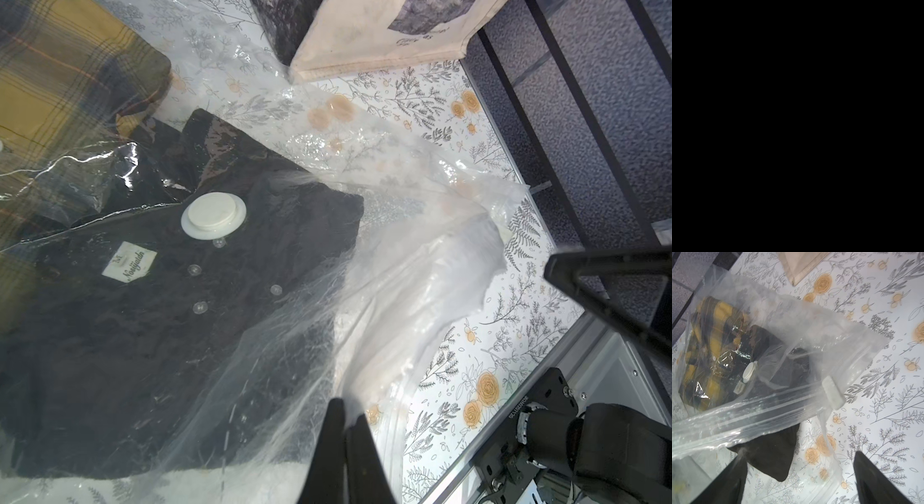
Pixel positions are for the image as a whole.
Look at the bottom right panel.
the spot at pixel [735, 278] or the spot at pixel [867, 305] farther away	the spot at pixel [735, 278]
the spot at pixel [680, 321] or the spot at pixel [898, 487] farther away	the spot at pixel [680, 321]
the spot at pixel [915, 484] or the spot at pixel [860, 271] farther away	the spot at pixel [860, 271]
